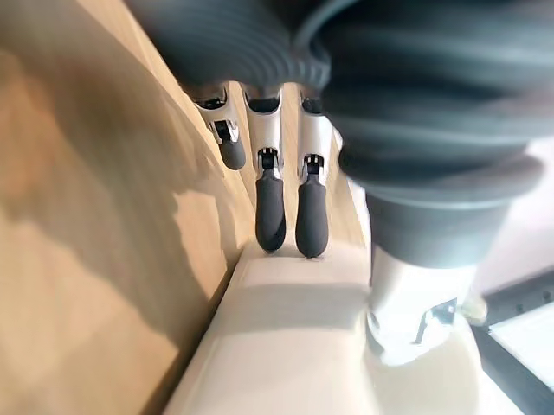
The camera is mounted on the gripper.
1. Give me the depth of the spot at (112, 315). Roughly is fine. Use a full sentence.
The spot at (112, 315) lies at roughly 6 cm from the camera.
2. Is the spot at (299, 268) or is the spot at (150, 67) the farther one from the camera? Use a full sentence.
Of the two, the spot at (299, 268) and the spot at (150, 67), the farther is the spot at (299, 268).
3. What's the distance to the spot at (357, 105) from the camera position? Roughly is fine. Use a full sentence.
The spot at (357, 105) has a depth from the camera of 5 cm.
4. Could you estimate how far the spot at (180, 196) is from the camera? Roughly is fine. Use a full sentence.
The spot at (180, 196) sits 10 cm from the camera.
